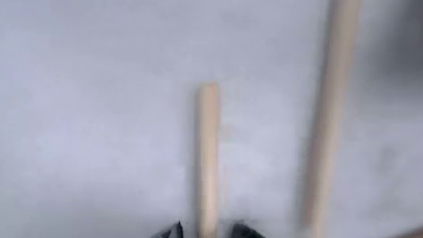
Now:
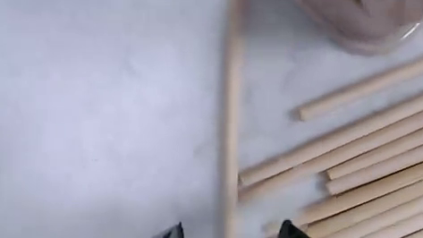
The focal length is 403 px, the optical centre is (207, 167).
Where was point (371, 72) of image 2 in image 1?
out of view
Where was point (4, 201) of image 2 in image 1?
out of view
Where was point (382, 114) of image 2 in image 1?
out of view
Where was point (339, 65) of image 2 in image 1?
out of view
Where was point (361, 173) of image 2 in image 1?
out of view
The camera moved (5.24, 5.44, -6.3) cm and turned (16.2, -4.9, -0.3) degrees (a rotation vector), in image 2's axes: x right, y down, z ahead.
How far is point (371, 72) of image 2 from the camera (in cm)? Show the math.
Same point in image 1: out of view, so can't triangulate
Depth by eye ≈ 15.7 cm
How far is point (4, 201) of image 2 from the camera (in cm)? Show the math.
Same point in image 1: out of view, so can't triangulate
Depth by eye ≈ 18.0 cm
